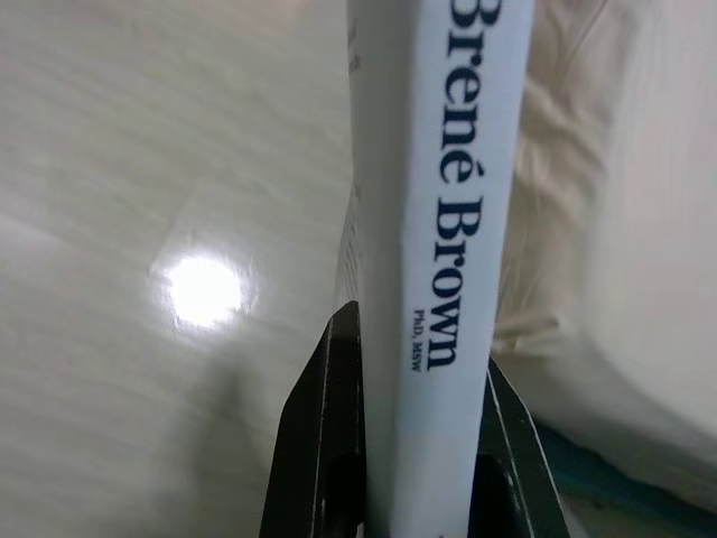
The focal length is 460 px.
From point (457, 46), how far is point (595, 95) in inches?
17.48

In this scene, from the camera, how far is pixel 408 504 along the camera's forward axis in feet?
0.197

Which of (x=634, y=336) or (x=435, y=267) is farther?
(x=634, y=336)

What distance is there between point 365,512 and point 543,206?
1.303 ft

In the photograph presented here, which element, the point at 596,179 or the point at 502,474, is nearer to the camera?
the point at 502,474

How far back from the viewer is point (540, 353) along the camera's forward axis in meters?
0.369

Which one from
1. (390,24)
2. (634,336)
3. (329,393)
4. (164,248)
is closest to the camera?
(390,24)

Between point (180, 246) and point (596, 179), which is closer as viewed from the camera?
point (596, 179)

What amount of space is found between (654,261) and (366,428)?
35.3cm

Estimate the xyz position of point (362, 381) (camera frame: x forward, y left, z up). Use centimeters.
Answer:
(7.0, 0.0, -1.8)

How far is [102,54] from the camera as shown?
809 millimetres

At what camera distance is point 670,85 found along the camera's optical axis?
38.8 centimetres

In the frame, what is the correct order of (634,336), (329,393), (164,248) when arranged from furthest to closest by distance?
(164,248)
(634,336)
(329,393)

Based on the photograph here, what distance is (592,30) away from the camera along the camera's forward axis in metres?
0.460

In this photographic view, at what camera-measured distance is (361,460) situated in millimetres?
64

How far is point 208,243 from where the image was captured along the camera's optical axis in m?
0.703

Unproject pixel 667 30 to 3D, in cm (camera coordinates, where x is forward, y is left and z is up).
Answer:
(41.4, -28.1, 21.6)

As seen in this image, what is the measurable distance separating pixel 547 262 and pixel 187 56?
0.728 m

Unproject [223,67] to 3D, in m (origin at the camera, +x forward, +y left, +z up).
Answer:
(0.810, 0.246, 0.355)

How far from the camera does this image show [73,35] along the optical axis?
32.10 inches

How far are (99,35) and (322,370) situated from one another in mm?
977

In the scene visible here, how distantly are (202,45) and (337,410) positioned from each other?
0.900 meters

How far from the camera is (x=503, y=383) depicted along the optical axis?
76 millimetres
